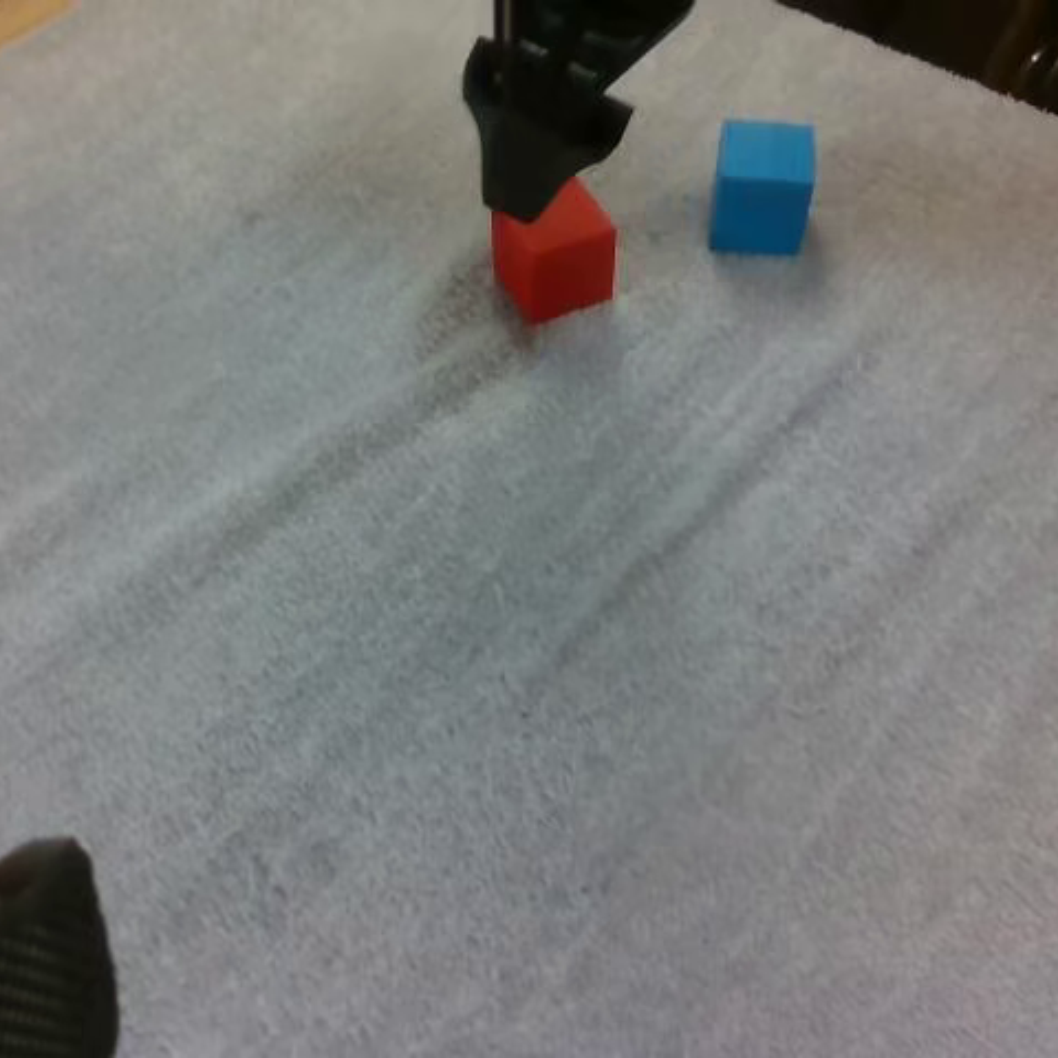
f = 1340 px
**If you stood facing the lens, would the red cube at <556, 263> be on your right compared to the blue cube at <765, 159>?**
yes

**Facing the camera, which way do I nudge the blue cube at <765, 159> so it gets nearer the red cube at <556, 263>, my right or left?**
right

